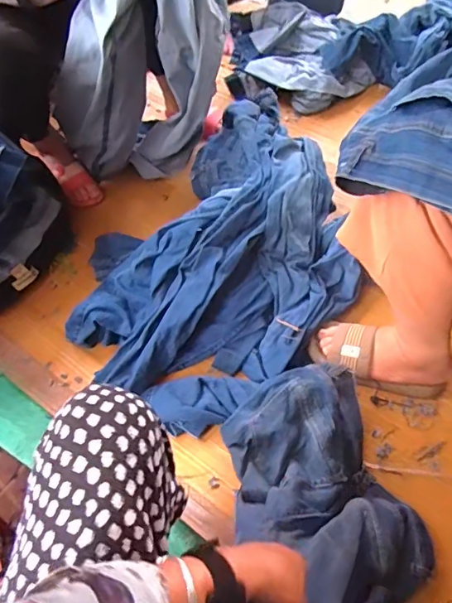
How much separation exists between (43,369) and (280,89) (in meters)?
1.067

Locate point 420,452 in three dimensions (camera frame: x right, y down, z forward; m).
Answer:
(0.344, 0.266, 0.841)

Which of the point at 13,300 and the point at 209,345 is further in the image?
the point at 13,300

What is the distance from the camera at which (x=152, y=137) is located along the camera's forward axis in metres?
1.203

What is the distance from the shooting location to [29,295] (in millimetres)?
1062

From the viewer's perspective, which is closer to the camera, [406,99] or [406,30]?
[406,99]

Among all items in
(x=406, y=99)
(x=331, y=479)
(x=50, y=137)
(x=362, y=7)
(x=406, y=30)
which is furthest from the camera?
(x=362, y=7)

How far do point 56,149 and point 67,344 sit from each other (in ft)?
1.859

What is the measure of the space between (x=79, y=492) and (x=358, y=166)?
50.7 cm

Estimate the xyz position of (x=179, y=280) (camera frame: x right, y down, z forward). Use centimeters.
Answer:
(-9.0, -4.1, 91.6)

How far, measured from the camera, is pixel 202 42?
1.007 metres

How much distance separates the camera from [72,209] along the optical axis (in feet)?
3.771

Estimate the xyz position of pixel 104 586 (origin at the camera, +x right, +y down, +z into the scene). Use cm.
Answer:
(-7.4, 17.4, 29.1)

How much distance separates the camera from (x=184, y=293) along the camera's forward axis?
0.904 meters

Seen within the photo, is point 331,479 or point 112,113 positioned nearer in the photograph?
point 331,479

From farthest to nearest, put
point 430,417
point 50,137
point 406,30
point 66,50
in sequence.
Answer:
point 406,30 > point 50,137 > point 66,50 > point 430,417

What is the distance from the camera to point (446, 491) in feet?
2.618

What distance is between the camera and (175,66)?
3.327 ft

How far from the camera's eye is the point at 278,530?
61.2 cm

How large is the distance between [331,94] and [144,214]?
0.700 meters

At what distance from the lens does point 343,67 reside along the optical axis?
147.1 centimetres

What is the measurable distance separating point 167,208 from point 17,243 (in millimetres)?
368

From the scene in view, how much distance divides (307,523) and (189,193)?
0.862 m
